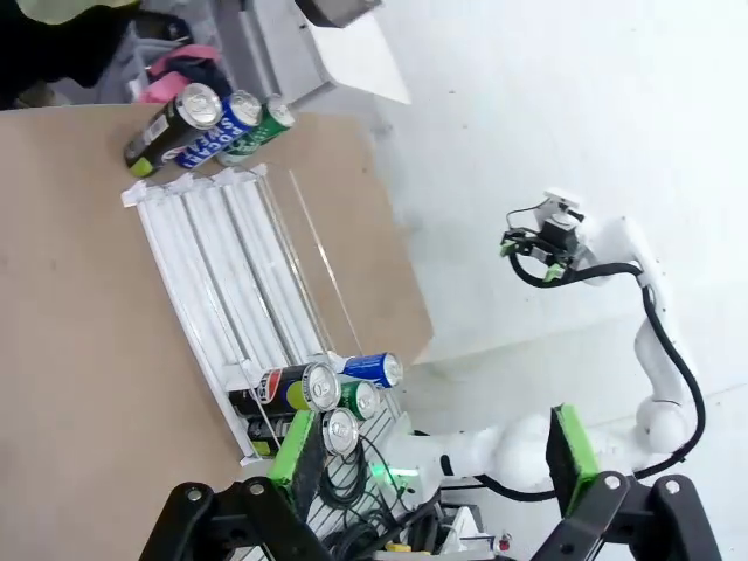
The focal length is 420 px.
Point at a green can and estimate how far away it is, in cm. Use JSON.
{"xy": [359, 396], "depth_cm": 50.4}
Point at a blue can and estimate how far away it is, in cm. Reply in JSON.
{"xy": [242, 108], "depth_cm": 46.0}
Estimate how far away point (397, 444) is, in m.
1.006
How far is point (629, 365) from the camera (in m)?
1.680
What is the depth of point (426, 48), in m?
1.739
